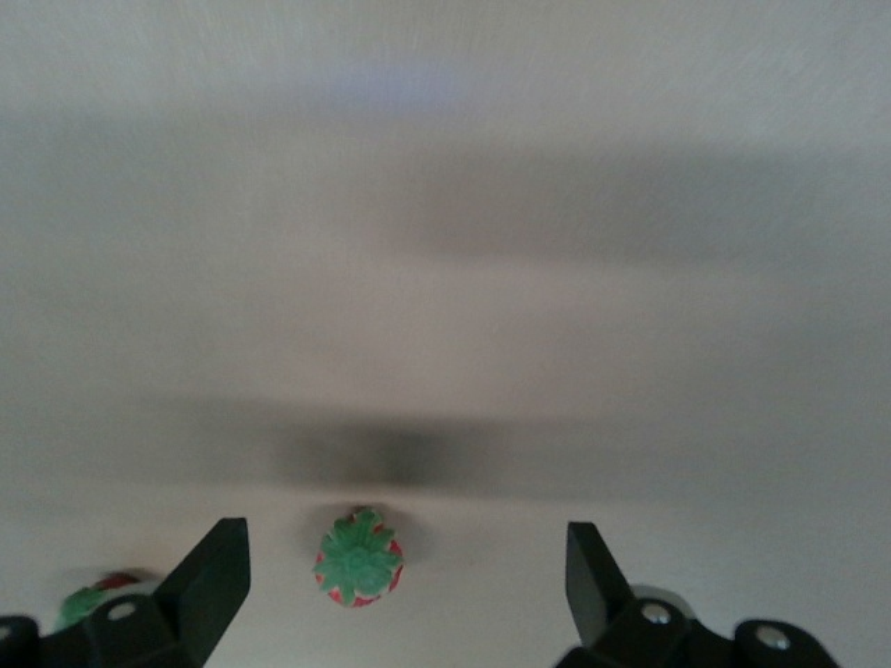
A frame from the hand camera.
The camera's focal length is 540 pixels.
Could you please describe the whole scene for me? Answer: A black two-fingered gripper reaches in from the bottom of the view over a plain, pale grey surface. A red strawberry-like item with a green leafy top sits between the fingers, and another red and green item is partly hidden behind the left finger. Soft shadows and faint reflections spread across the rest of the surface.
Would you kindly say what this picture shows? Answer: It shows a gripper's two black fingers above a pale surface with a strawberry-like item between them and a similar one partly hidden at the left.
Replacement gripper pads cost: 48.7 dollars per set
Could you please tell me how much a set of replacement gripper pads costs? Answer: 48.7 dollars per set
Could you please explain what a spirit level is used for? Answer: A spirit level is used to check whether a surface is perfectly horizontal or vertical.
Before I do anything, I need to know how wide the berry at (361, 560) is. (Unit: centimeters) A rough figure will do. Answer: approx. 3 cm
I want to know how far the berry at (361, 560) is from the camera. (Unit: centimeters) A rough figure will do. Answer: approx. 19 cm
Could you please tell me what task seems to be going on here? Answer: Probably picking up a strawberry
